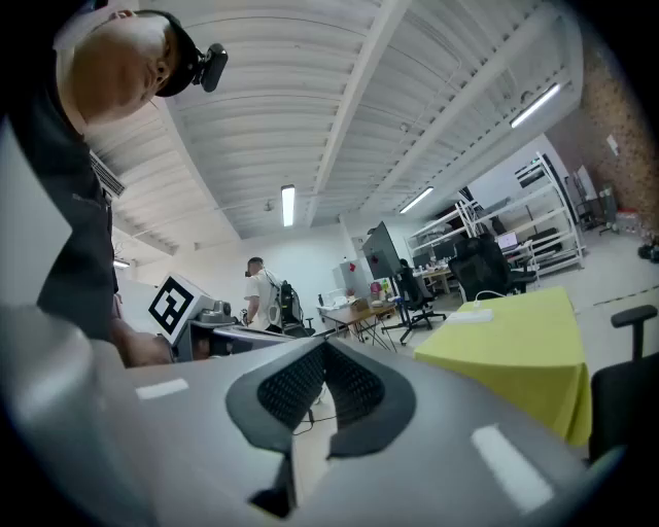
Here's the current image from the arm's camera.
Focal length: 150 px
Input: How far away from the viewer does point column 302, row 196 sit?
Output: 2406 mm, roughly.
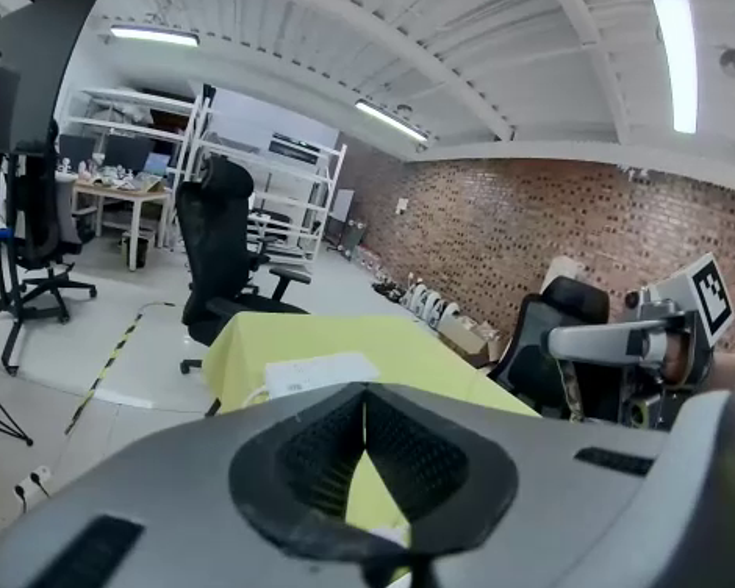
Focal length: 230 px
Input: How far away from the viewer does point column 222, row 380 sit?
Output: 572 mm, roughly.
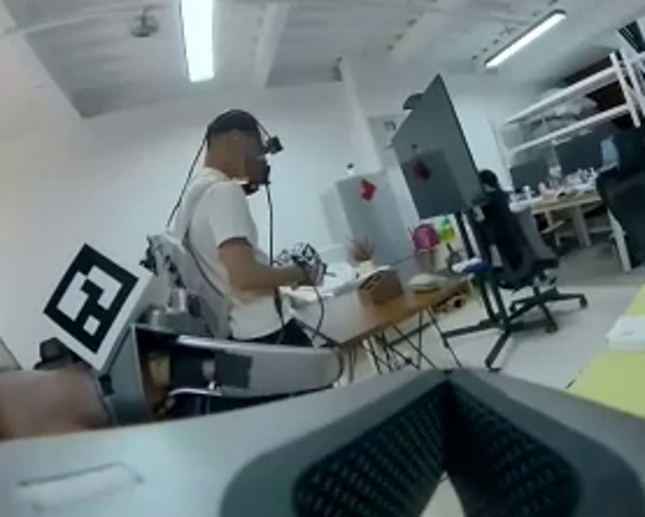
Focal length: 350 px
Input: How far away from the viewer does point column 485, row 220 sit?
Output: 2101 mm, roughly.
